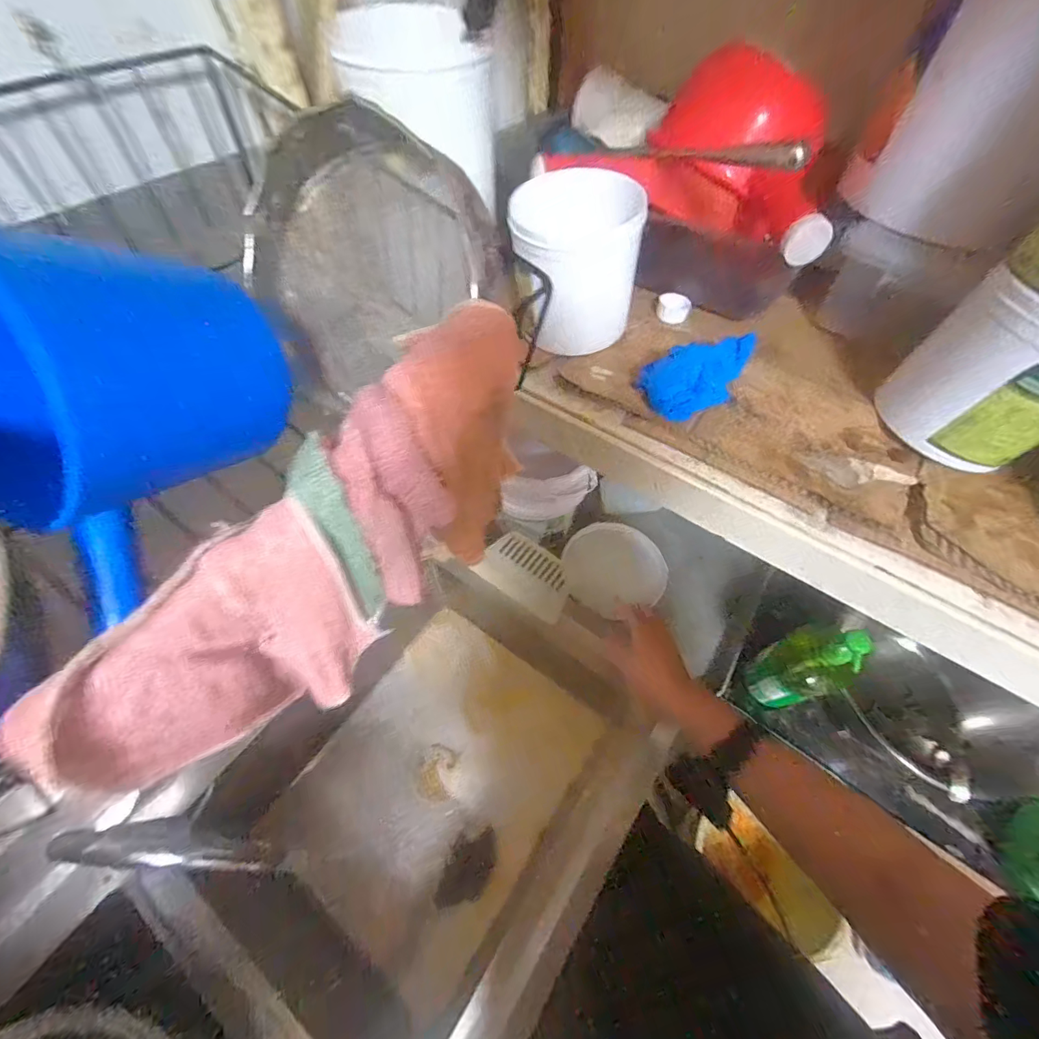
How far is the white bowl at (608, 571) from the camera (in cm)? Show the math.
Edges: (562, 571), (668, 571)
Real size ≈ 21.1 cm
Size in pixels = 668 − 562 = 106 px
Focal length ≈ 440 px
Distance from the camera = focal length × real size ÷ size in pixels = 440 × 21.1 ÷ 106 = 87.6 cm
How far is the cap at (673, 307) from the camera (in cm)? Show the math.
Edges: (655, 309), (692, 309)
Real size ≈ 4.1 cm
Size in pixels = 692 − 655 = 37 px
Distance from the camera = focal length × real size ÷ size in pixels = 440 × 4.1 ÷ 37 = 48.8 cm
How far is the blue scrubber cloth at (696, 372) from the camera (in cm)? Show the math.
Edges: (638, 390), (756, 337)
Real size ≈ 12.1 cm
Size in pixels = √((756 − 638)² + (390 − 337)²) = 129 px
Distance from the camera = focal length × real size ÷ size in pixels = 440 × 12.1 ÷ 129 = 41.3 cm
